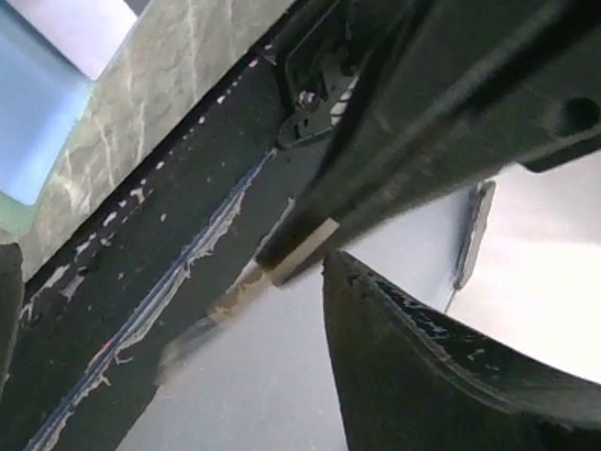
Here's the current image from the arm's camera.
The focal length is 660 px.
The distance between the lens and pixel <378, 445> is 10.7 centimeters.
Pixel <149, 190> sits 34.0 centimeters from the camera.
The range from the camera to pixel <176, 134> is 35.7 centimeters.
From the lens, pixel <339, 186> is about 15.7 centimeters away.
Of pixel <583, 176> and pixel <374, 29>, the one in front from the camera's view is pixel <374, 29>.
Along the camera's viewing axis, pixel <550, 228> is 119.6 centimeters out.
The vector from pixel <550, 228> to pixel <374, 29> has a length of 83.4 centimeters.
